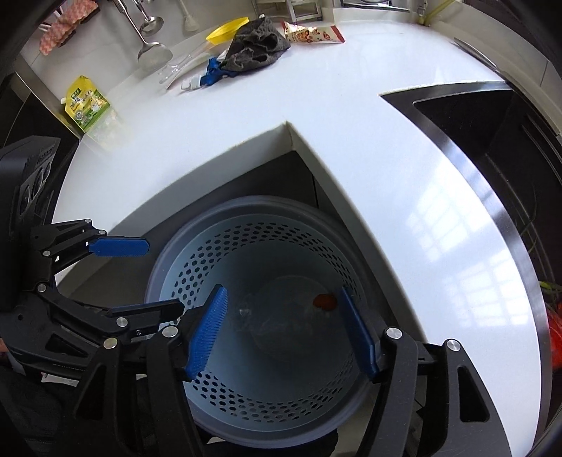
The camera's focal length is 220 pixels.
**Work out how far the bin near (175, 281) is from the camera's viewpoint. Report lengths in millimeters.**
about 250 mm

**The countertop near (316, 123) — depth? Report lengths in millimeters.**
about 155 mm

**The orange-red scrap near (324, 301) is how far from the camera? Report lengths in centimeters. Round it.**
about 39 cm

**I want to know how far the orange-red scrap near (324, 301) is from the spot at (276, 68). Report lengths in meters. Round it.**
about 0.39 m

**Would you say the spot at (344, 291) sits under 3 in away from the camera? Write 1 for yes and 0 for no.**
0

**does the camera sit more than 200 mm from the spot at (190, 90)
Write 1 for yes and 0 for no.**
1

